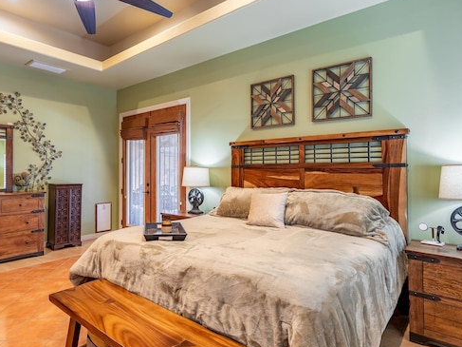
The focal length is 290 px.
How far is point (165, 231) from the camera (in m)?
2.059
